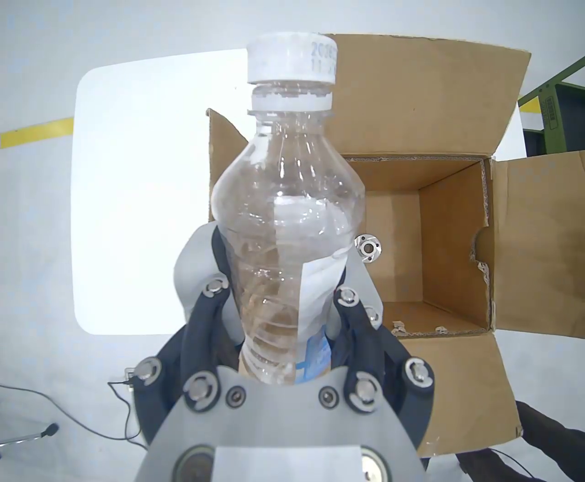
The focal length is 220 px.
Operator: depth of pixel (204, 49)
Robot: Around 106.1 cm
Operator: How far from the camera would you say pixel (50, 356) is?
Robot: Around 102.8 cm
Operator: Pixel (441, 469) is how far from the camera?
Robot: Around 84.9 cm
Operator: For pixel (429, 28) and pixel (433, 448), how much farther from the camera is the first?
Robot: Around 86.0 cm
Operator: what depth is pixel (61, 366) at
Robot: Around 102.6 cm
Operator: Please determine how far apart pixel (433, 448) and pixel (476, 306) are.
Robot: Around 19.2 cm
Operator: what depth is pixel (476, 306) at
Robot: Around 29.7 cm
Operator: Could you work out the distance between pixel (50, 356) and pixel (441, 469)?
Robot: Around 196.9 cm
